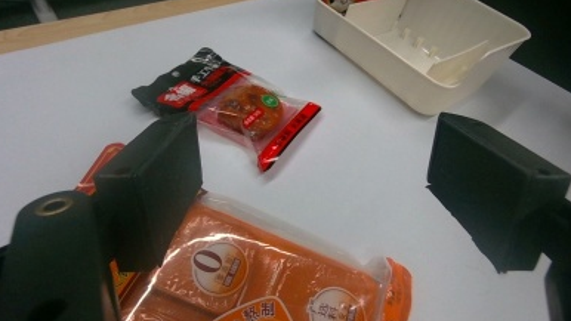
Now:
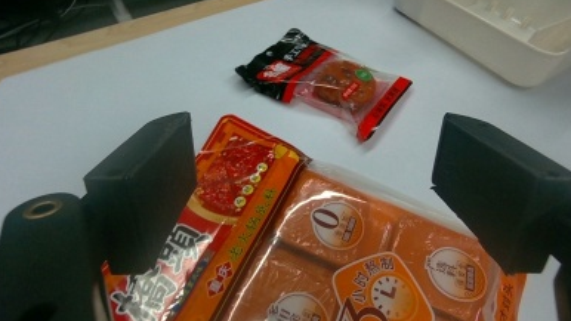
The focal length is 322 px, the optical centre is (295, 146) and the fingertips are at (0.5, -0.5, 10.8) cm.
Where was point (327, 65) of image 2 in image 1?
[234, 89]
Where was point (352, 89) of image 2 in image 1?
[255, 116]
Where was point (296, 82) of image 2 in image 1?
[198, 106]
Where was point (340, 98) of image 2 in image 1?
[242, 126]
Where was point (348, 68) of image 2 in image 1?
[255, 93]
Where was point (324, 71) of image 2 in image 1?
[230, 96]
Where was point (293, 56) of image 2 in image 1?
[201, 78]
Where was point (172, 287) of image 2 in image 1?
out of view
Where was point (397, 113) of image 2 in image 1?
[303, 140]
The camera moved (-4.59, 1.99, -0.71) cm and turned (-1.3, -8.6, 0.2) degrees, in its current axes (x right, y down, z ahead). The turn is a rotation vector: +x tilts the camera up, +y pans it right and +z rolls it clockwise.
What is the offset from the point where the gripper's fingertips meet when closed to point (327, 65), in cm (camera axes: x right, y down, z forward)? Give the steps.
In image 1: (234, 89)
Lens distortion: small
Without the rotation = (234, 89) rotated by (1.3, 8.6, -0.2) degrees = (283, 83)
Disparity in x = 283 - 327 = -44 px
Pixels from centre = 283 - 295 = -12 px
Depth = (focal length * move right - pixels from centre * move ahead) / disparity = (322 * (-4.59) - (-12) * (-0.71)) / (-44) = (-1477.98 - 8.52) / (-44) = -1486.5 / (-44) = 33.8 cm
Right of the camera = (x - centre x) * depth / focal length = (327 - 295) * 33.8 / 322 = 3.4 cm
Down from the camera = (y - centre y) * depth / focal length = (65 - 146) * 33.8 / 322 = -8.5 cm
Offset = (right, down, depth) - fingertips = (3.4, -8.5, 33.8) - (0.5, -0.5, 10.8) = (2.9, -8.0, 23.0) cm
Between the fingers? no
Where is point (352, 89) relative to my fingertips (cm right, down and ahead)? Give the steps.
In image 1: (255, 116)
Lens distortion: small
Without the rotation = (255, 116) rotated by (1.3, 8.6, -0.2) degrees = (303, 109)
Disparity in x = 303 - 352 = -49 px
Pixels from centre = 303 - 295 = 8 px
Depth = (focal length * move right - pixels from centre * move ahead) / disparity = (322 * (-4.59) - 8 * (-0.71)) / (-49) = (-1477.98 - (-5.68)) / (-49) = -1472.3 / (-49) = 30.0 cm
Right of the camera = (x - centre x) * depth / focal length = (352 - 295) * 30.0 / 322 = 5.3 cm
Down from the camera = (y - centre y) * depth / focal length = (89 - 146) * 30.0 / 322 = -5.3 cm
Offset = (right, down, depth) - fingertips = (5.3, -5.3, 30.0) - (0.5, -0.5, 10.8) = (4.8, -4.8, 19.2) cm
Between the fingers? no
